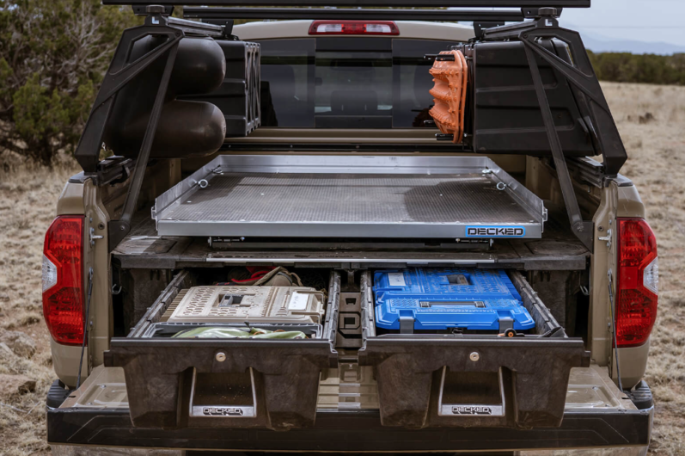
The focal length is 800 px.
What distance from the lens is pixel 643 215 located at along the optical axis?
2.94 m

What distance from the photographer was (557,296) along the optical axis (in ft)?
10.5

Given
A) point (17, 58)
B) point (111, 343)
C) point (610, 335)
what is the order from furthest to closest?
1. point (17, 58)
2. point (610, 335)
3. point (111, 343)

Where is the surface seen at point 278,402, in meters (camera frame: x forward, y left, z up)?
(2.38, 0.19, -0.51)

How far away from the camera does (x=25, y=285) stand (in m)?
7.22

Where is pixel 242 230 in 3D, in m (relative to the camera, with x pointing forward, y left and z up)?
(3.12, 0.39, -0.01)

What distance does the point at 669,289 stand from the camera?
735cm

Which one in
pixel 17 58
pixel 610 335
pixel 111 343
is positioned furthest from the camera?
pixel 17 58

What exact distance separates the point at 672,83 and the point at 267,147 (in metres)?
41.7

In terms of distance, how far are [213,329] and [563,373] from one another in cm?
111

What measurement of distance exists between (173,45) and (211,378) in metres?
1.37

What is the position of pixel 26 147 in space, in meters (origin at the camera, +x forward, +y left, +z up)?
(12.95, 5.04, 1.28)

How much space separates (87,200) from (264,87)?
83.0 inches

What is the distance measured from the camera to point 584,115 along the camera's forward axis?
138 inches

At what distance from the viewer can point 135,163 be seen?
11.9 ft

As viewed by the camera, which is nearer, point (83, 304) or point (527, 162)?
point (83, 304)

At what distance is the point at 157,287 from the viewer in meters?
3.17

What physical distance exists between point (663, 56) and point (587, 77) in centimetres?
5065

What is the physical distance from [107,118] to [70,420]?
1111 mm

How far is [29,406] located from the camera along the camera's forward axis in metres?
4.72

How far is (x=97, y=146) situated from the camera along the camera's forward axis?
2996 mm

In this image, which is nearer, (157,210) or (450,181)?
(157,210)

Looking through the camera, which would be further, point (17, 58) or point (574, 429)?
point (17, 58)
